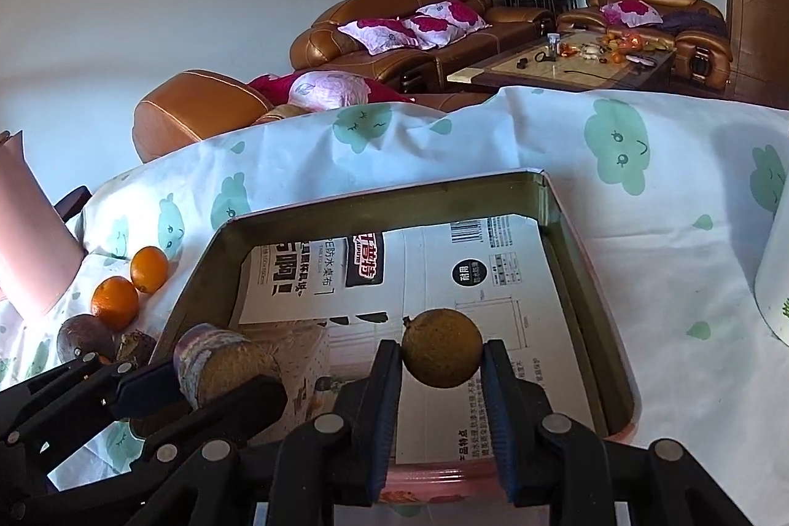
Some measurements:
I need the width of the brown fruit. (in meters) roughly 0.025 m
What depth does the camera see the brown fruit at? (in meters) roughly 0.109 m
